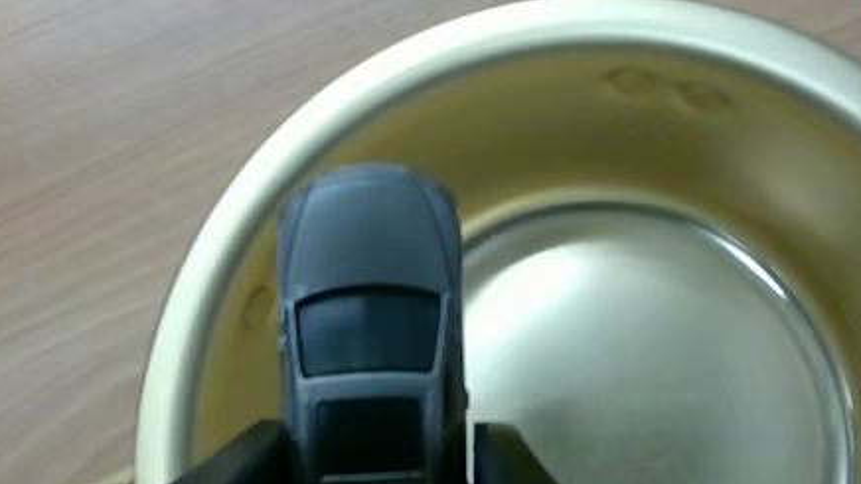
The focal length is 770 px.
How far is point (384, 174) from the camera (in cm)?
11.2
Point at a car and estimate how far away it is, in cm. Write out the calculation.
Location: (370, 334)
Edge pixels: (282, 403), (464, 398)
Size in the image = √((464 − 282)² + (403 − 398)²) = 182 px
Physical size ≈ 2.5 cm
Depth = focal length × physical size / size in the image = 770 × 2.5 / 182 = 10.6 cm
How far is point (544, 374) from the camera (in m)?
0.193
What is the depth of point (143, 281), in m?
0.234
